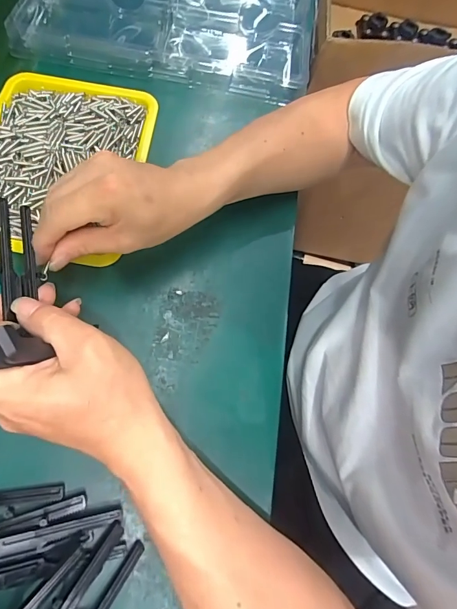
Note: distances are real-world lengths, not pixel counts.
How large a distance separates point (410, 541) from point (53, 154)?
421 millimetres

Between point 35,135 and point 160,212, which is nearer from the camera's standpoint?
point 160,212

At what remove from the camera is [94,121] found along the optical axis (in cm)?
36.7

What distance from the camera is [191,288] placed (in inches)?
14.42

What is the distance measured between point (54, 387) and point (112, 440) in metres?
0.047

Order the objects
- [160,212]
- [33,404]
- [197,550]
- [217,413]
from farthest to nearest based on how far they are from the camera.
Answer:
[217,413] > [160,212] > [197,550] > [33,404]

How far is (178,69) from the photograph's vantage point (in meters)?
0.417

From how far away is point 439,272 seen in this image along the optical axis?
286 mm

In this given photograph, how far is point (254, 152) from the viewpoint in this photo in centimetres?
33.0

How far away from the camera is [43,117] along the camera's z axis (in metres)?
0.349

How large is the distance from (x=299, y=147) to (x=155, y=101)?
172mm

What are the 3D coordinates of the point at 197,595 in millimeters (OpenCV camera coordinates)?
(-23, 156, 243)

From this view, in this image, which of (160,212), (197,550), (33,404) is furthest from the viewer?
(160,212)

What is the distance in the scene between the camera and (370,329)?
0.383 m

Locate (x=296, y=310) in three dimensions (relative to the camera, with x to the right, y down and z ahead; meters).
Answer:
(0.082, 0.000, 0.545)

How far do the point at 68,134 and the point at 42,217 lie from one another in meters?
0.164

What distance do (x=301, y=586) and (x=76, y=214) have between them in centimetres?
26.6

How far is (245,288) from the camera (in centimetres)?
37.8

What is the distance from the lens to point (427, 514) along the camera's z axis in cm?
29.5

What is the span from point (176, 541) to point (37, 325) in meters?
0.144

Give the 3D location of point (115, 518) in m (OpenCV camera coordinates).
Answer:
(-0.085, 0.148, 0.293)

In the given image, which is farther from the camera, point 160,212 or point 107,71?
point 107,71
